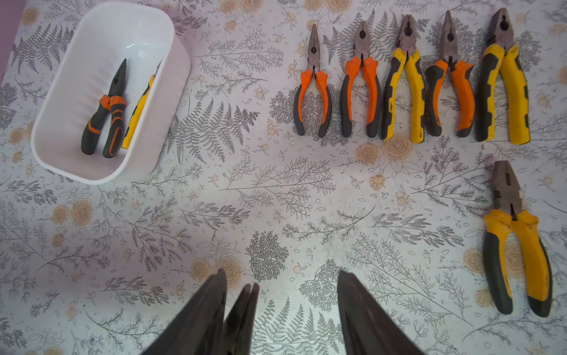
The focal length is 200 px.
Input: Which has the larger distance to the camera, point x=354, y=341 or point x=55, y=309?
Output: point x=55, y=309
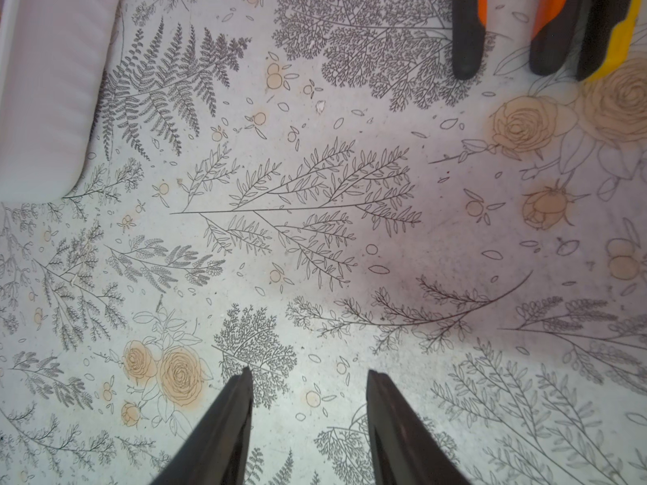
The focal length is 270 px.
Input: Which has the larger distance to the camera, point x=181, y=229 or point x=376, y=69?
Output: point x=181, y=229
